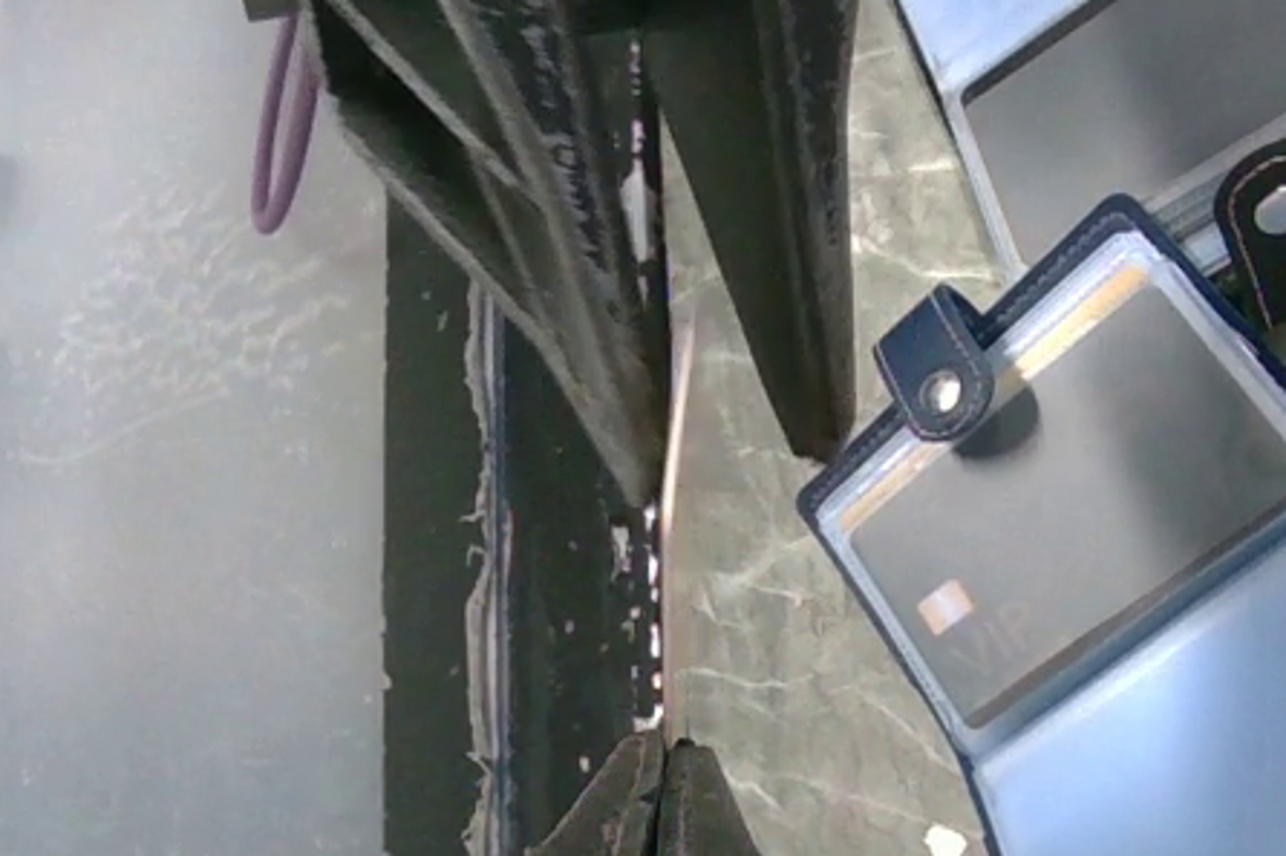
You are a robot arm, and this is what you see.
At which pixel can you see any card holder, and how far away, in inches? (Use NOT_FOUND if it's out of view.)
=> (1255, 710), 9 inches
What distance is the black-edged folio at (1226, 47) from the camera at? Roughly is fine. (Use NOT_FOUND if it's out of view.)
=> Somewhere near 10 inches.
